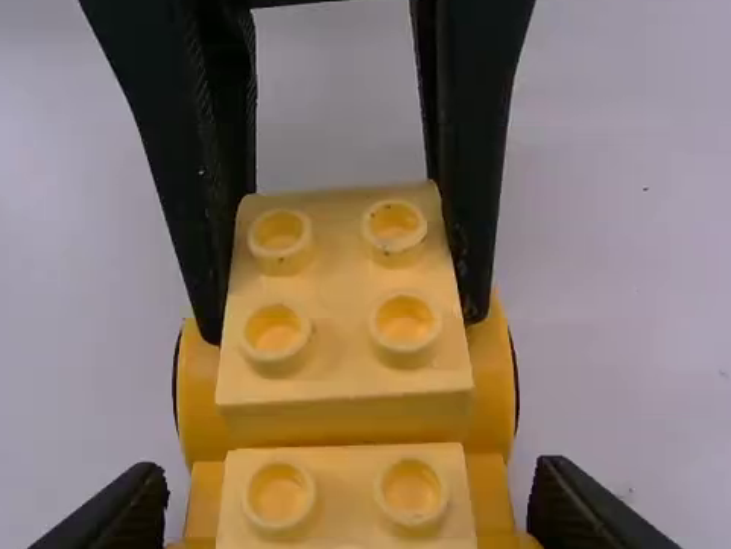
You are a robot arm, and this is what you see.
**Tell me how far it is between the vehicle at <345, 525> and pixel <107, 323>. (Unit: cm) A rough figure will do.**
Measured point to point, the vehicle at <345, 525> and pixel <107, 323> are 9 cm apart.

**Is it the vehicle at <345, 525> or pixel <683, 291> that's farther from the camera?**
Given the vehicle at <345, 525> and pixel <683, 291>, the farther one from the lens is pixel <683, 291>.

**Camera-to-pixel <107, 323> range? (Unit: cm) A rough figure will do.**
The estimated depth of pixel <107, 323> from the camera is 14 cm.

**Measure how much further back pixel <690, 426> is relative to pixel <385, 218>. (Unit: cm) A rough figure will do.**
The range offset of pixel <690, 426> beyond pixel <385, 218> is 3 cm.

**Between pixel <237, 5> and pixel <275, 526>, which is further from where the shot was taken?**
Comparing how far pixel <275, 526> and pixel <237, 5> are from the camera, the farther is pixel <237, 5>.

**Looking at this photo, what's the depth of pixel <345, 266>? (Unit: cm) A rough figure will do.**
Pixel <345, 266> appears at a camera distance of 8 cm.

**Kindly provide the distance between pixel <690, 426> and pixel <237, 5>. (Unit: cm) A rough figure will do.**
The straight-line distance between pixel <690, 426> and pixel <237, 5> is 12 cm.

